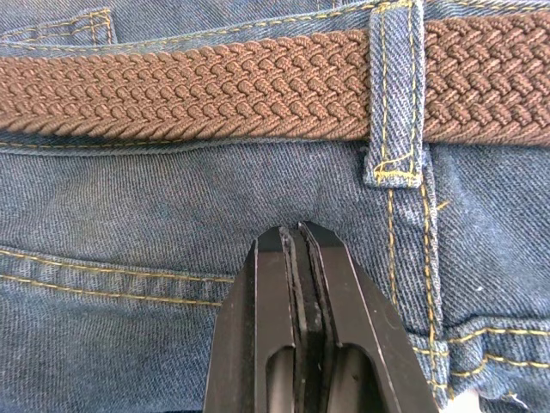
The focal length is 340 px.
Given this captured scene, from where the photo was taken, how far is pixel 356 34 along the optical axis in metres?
0.093

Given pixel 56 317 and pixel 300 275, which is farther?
pixel 56 317

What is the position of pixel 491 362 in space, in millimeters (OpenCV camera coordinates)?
(52, 38, 79)

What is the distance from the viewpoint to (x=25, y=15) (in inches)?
5.54

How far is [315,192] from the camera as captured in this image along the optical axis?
0.313ft

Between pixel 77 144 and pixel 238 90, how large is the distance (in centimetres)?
5.9

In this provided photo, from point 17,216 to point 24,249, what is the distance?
0.52 inches

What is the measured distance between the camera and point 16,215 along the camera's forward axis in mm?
110

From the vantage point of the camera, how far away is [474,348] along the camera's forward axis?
7.9 cm

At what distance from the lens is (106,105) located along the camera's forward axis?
0.335ft

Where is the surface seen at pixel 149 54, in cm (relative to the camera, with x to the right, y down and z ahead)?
(-4.2, -4.9, 11.0)

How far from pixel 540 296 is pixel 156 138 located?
11.1cm

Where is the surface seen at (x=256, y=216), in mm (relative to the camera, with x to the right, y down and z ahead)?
(-5, 4, 99)

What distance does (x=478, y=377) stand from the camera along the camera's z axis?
0.078 metres

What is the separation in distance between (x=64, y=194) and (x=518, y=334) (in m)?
0.136

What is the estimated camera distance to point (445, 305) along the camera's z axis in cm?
8.2

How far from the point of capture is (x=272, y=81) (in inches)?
3.73

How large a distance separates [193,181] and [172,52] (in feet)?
0.142

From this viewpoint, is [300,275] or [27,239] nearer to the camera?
[300,275]

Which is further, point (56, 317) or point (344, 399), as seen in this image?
point (56, 317)

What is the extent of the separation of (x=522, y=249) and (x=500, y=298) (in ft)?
0.053
